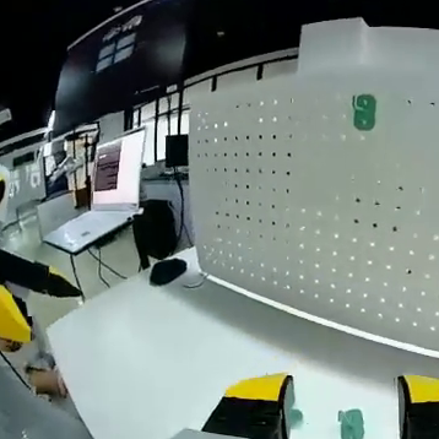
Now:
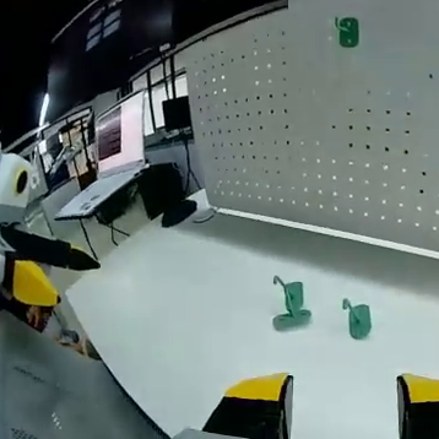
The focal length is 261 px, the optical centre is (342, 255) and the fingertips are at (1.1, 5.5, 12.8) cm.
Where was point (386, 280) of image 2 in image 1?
[377, 378]
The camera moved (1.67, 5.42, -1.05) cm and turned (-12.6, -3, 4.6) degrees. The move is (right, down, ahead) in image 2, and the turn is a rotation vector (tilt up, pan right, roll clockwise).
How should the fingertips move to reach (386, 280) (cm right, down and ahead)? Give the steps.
In image 1: (377, 378)
Lens distortion: too large to triangulate
Depth by eye ≈ 34.5 cm
Right of the camera ≈ 6.0 cm
Down from the camera ≈ 3.4 cm
Offset = (right, down, depth) - fingertips = (6.0, 3.4, 34.5) - (1.1, 5.5, 12.8) = (4.9, -2.1, 21.7) cm
Would the fingertips close on that exact spot? no
